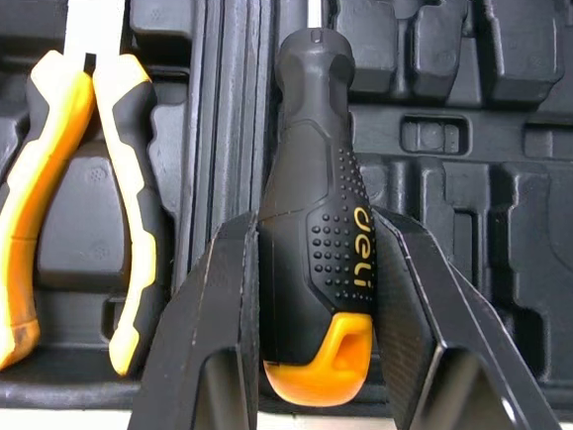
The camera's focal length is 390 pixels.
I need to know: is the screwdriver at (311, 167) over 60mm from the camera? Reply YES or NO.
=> YES
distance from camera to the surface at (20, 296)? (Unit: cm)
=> About 11.8cm from the camera.
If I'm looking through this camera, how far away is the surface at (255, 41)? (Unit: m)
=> It's about 0.121m away.
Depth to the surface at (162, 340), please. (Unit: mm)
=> Roughly 58mm from the viewpoint.
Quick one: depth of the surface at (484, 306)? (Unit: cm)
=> The camera is 6.0cm from the surface at (484, 306).
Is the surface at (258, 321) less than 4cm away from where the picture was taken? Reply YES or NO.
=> NO
